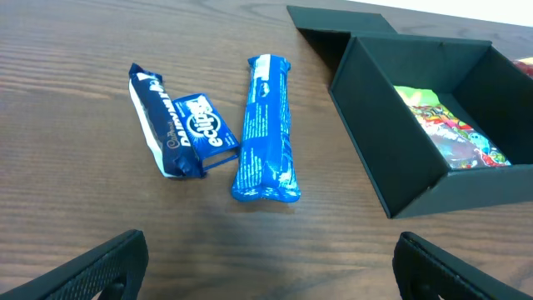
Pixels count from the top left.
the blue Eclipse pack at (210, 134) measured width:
37 mm
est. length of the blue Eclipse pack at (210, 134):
77 mm
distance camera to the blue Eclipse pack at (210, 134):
248 mm
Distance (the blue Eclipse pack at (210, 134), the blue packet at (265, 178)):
68 mm
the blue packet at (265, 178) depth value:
221 mm
